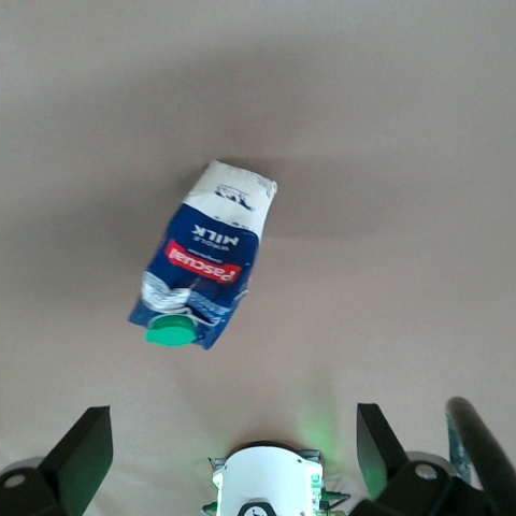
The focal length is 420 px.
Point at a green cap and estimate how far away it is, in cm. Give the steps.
Pixel: (171, 330)
Edge pixels: (146, 331), (195, 331)
Size in the image = 195 - 146 = 49 px
Physical size ≈ 3.6 cm
Depth = focal length * physical size / size in the image = 420 * 3.6 / 49 = 30.9 cm
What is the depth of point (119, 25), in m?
0.370
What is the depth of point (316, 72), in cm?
38.4
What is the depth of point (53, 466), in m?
0.114
